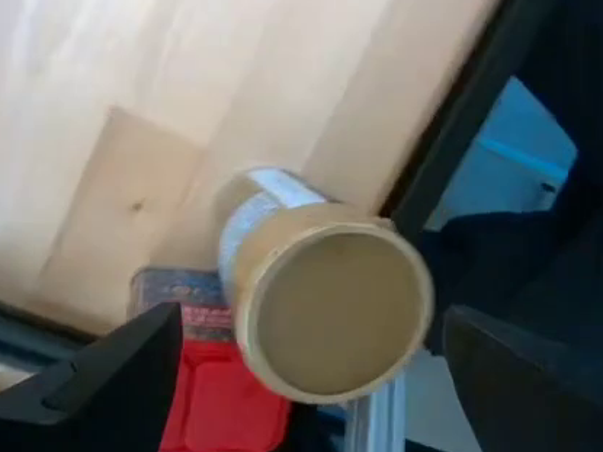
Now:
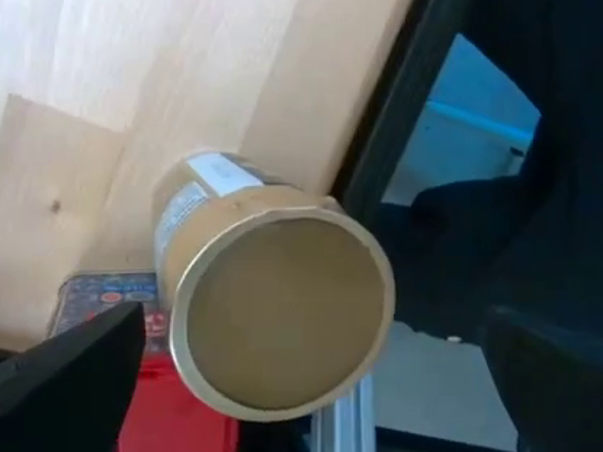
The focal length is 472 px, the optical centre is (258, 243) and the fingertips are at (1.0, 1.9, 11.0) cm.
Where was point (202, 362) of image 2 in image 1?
[267, 350]
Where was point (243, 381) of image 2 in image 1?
[299, 369]
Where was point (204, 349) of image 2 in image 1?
[269, 339]
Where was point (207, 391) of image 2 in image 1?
[269, 375]
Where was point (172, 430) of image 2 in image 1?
[233, 410]
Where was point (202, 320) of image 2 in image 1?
[270, 316]
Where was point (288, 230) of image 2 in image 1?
[346, 243]
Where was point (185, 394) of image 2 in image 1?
[247, 378]
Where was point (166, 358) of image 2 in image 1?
[233, 346]
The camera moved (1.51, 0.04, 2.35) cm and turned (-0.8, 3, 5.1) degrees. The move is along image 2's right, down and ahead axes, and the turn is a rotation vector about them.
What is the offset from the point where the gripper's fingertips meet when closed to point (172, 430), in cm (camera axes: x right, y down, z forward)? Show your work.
Same point in image 1: (233, 410)
Lens distortion: small
Without the rotation = (233, 410) rotated by (0.8, -3, -5.1) degrees = (223, 406)
Disparity in x = 223 − 172 = 51 px
Pixels from centre = 223 − 258 = -35 px
Depth = (focal length × move right − pixels from centre × move ahead) ÷ disparity = (472 × 1.51 − (-35) × 2.35) ÷ 51 = (712.72 − (-82.25)) ÷ 51 = 794.97 ÷ 51 = 15.6 cm
Right of the camera = (x − centre x) × depth ÷ focal length = (172 − 258) × 15.6 ÷ 472 = -2.8 cm
Down from the camera = (y − centre y) × depth ÷ focal length = (430 − 243) × 15.6 ÷ 472 = 6.2 cm
From the fingertips = (right, down, depth) − fingertips = (-2.8, 6.2, 15.6) − (1.0, 1.9, 11.0) = (-3.8, 4.3, 4.6) cm
Would closing now pinch that exact spot? no
